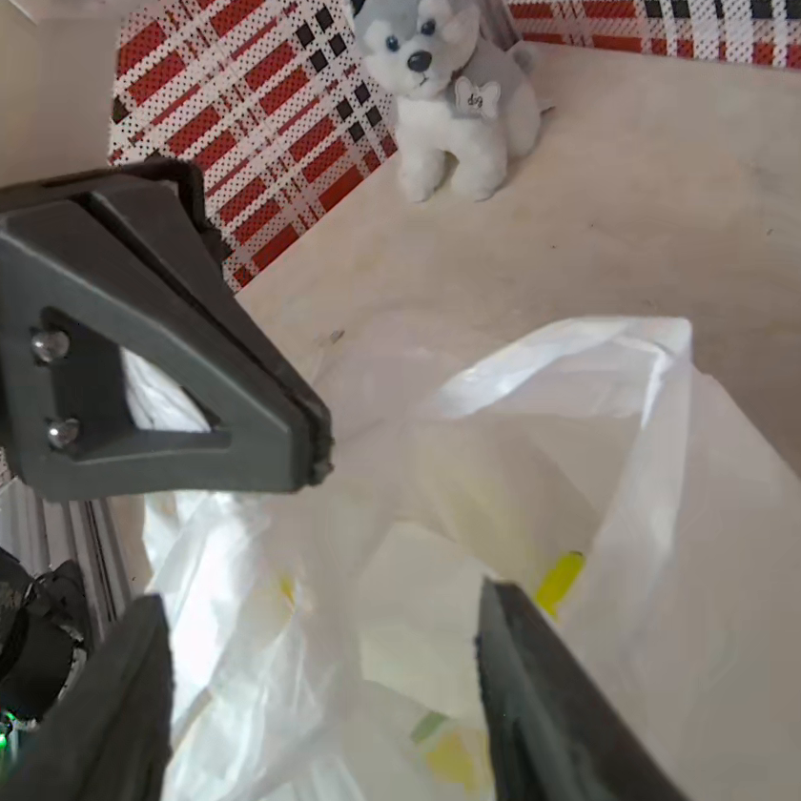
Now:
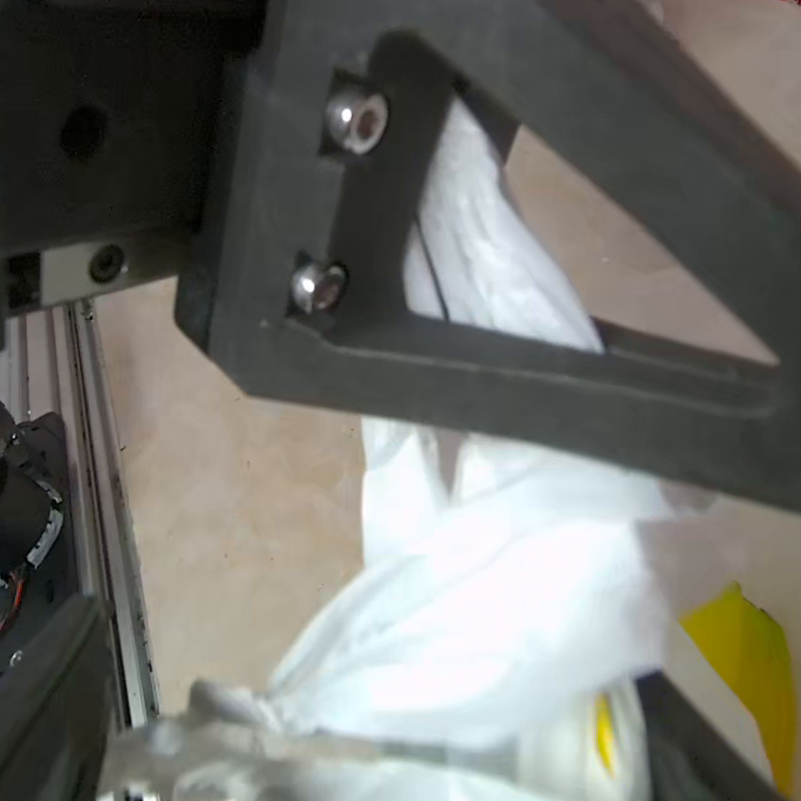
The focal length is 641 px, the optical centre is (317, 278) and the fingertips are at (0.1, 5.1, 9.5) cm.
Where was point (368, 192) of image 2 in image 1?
[83, 374]
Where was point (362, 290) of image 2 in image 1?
[101, 425]
